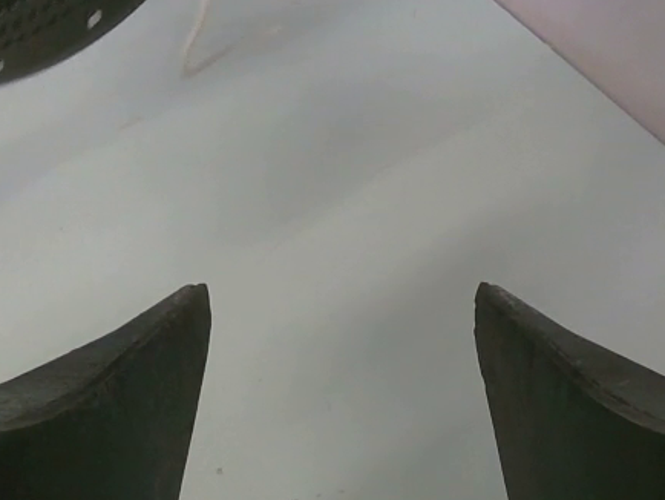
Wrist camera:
### Need the farther of pixel <337, 65> and pixel <530, 203> from the camera.
Of the two, pixel <337, 65> and pixel <530, 203>, the farther is pixel <337, 65>.

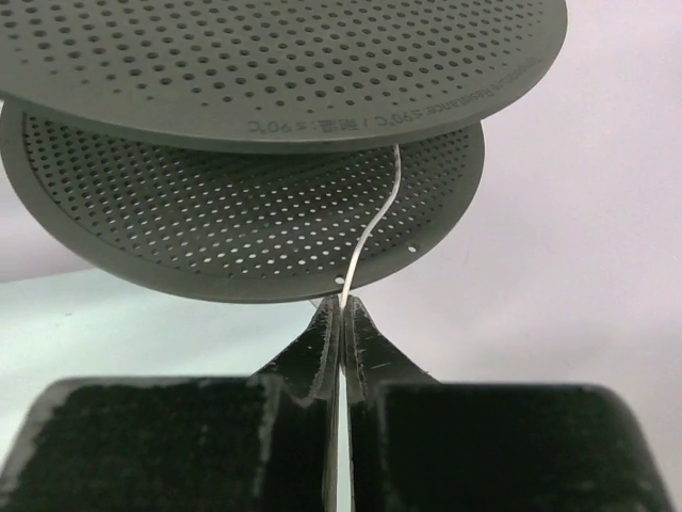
### Need the farther of pixel <336, 241> and pixel <520, 227> from the camera.
Of the two, pixel <336, 241> and pixel <520, 227>, the farther is pixel <520, 227>.

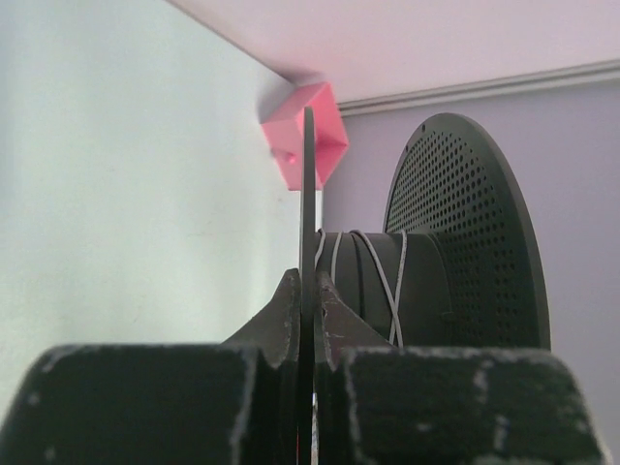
### Need the farther of pixel <440, 244> and pixel <2, 117> from the camera.
Of the two, pixel <440, 244> and pixel <2, 117>, the farther is pixel <2, 117>.

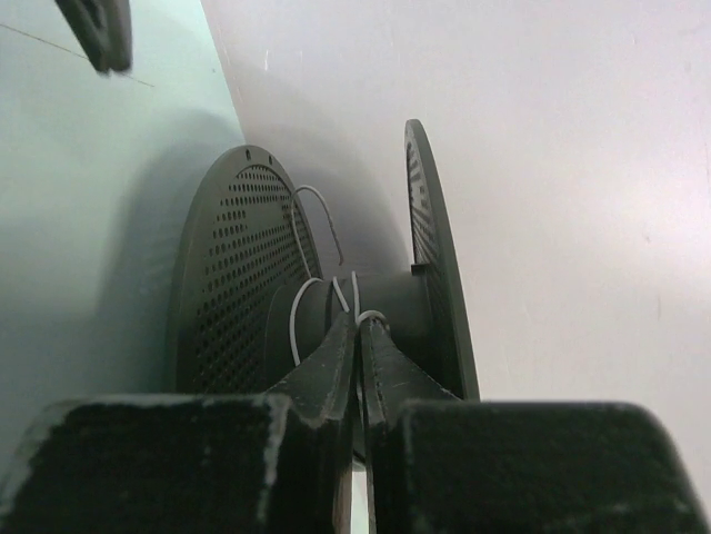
### Need the farther of pixel <34, 375> and pixel <479, 223> from the camera.
Of the two, pixel <34, 375> and pixel <479, 223>, the farther is pixel <479, 223>.

